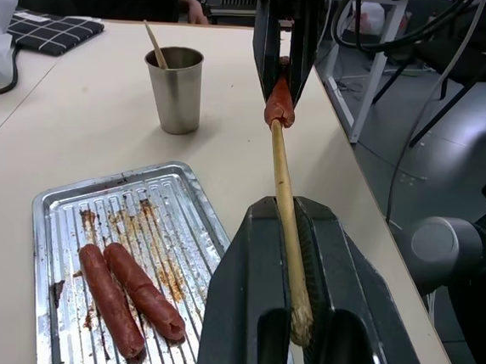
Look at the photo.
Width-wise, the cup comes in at 5.4 centimetres.
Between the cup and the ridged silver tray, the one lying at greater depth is the cup.
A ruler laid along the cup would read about 9.9 centimetres.
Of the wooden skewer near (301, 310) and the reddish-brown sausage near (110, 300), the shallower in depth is the wooden skewer.
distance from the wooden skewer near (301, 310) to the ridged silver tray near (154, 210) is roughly 25.8 centimetres
